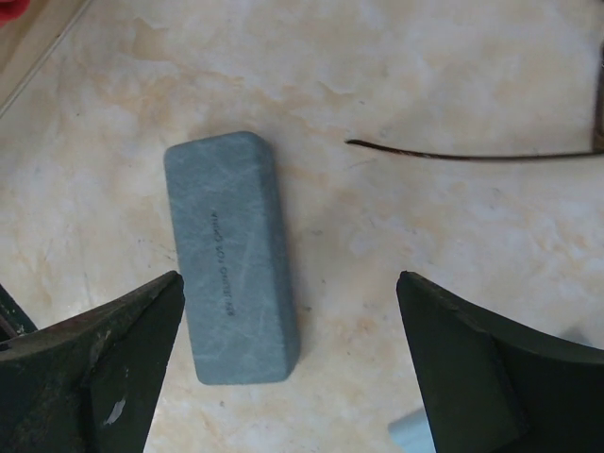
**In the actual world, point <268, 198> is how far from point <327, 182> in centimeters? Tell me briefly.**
It comes to 4.5 centimetres.

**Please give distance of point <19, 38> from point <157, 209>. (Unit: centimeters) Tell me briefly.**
It comes to 16.0 centimetres.

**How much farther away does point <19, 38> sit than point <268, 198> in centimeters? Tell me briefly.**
About 3.9 centimetres.

